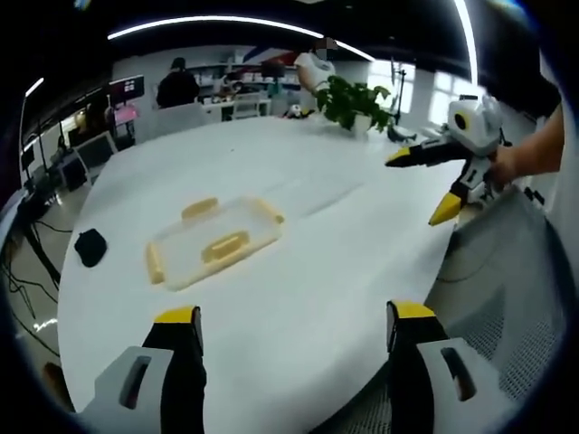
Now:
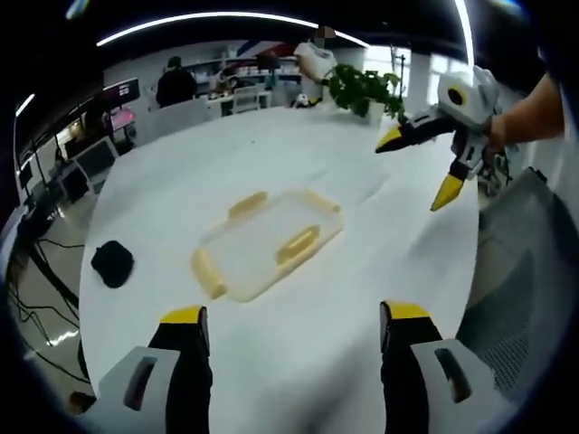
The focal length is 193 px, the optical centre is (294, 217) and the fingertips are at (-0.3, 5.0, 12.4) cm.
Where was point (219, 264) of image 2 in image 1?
[163, 257]
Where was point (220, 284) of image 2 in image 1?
[157, 272]
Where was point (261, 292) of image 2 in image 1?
[188, 284]
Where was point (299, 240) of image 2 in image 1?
[225, 244]
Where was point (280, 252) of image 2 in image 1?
[206, 252]
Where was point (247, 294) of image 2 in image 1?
[175, 284]
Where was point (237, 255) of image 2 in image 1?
[181, 251]
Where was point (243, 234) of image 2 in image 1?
[192, 234]
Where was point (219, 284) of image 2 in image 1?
[157, 272]
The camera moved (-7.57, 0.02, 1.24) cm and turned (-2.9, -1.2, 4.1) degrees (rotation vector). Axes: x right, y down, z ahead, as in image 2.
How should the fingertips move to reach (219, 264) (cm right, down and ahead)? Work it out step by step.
In image 1: (163, 257)
Lens distortion: too large to triangulate
Depth by eye ≈ 20.4 cm
Right of the camera ≈ -8.6 cm
Down from the camera ≈ 5.4 cm
From the fingertips = (right, down, depth) − fingertips = (-8.6, 5.4, 20.4) − (-0.3, 5.0, 12.4) = (-8.3, 0.4, 8.0) cm
Would closing now pinch that exact spot? no
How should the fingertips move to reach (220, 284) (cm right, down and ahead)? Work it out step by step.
In image 1: (157, 272)
Lens distortion: too large to triangulate
Depth by eye ≈ 17.2 cm
Right of the camera ≈ -7.3 cm
Down from the camera ≈ 6.6 cm
From the fingertips = (right, down, depth) − fingertips = (-7.3, 6.6, 17.2) − (-0.3, 5.0, 12.4) = (-7.0, 1.6, 4.8) cm
Would closing now pinch that exact spot? no
